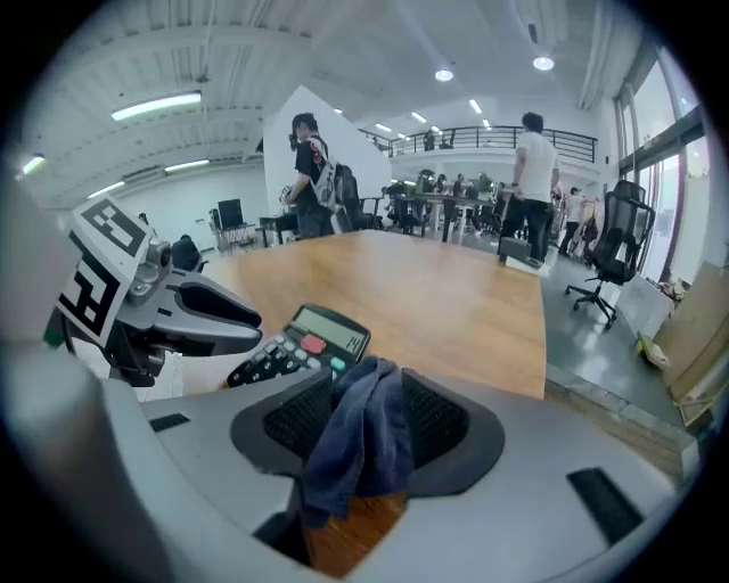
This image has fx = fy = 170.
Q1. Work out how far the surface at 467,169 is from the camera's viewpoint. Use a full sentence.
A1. The camera is separated from the surface at 467,169 by 4457 mm.

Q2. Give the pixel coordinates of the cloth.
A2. 358,438

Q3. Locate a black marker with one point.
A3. I don't see any black marker in this image.

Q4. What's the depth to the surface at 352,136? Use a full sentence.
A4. From the look of it, the surface at 352,136 is 3305 mm from the camera.

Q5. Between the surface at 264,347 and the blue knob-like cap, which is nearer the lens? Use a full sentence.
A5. I don't see a blue knob-like cap.

